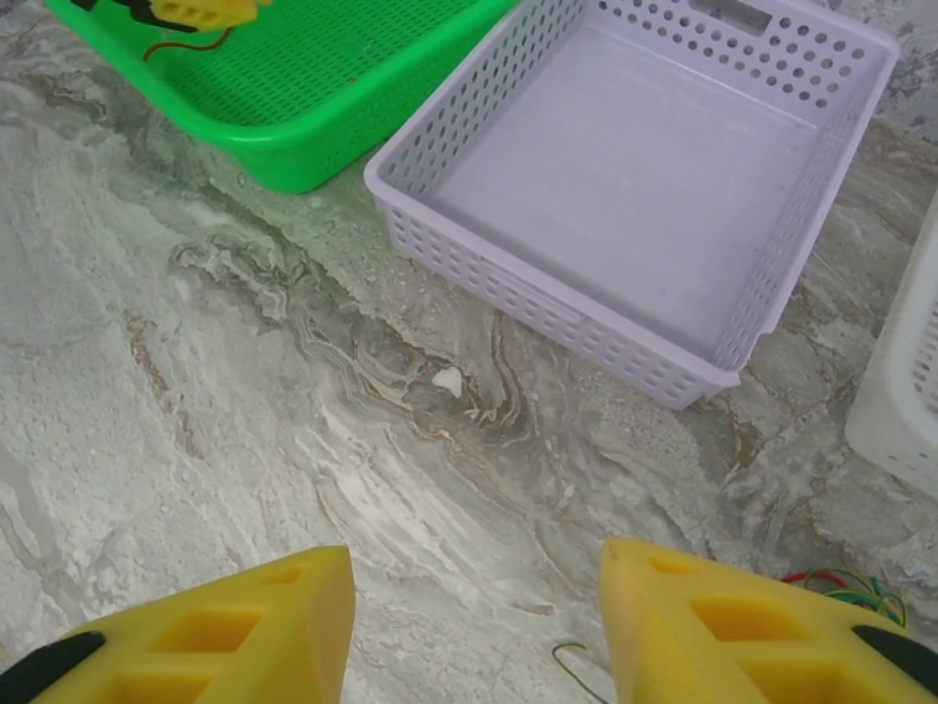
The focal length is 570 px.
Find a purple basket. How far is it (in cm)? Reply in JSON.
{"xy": [499, 272], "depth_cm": 33.7}
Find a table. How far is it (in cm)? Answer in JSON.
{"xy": [220, 367], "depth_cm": 38.0}
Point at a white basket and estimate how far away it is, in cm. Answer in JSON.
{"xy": [902, 396], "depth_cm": 27.7}
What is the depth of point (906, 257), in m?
0.44
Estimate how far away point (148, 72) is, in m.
0.35
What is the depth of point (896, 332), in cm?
29.3
